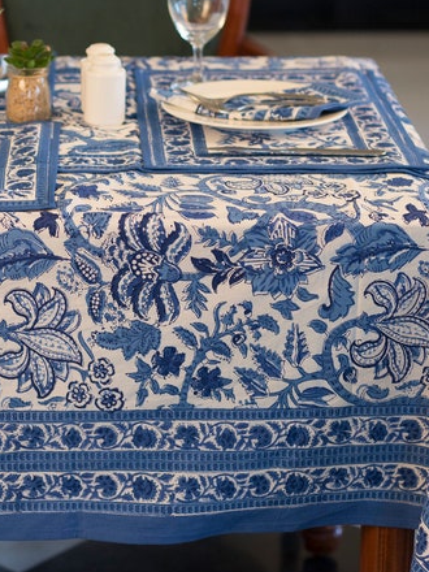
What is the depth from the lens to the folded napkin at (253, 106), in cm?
167.2
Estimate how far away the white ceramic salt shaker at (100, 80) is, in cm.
168.4
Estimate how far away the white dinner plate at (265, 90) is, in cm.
170.6
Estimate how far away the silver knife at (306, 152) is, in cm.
156.3
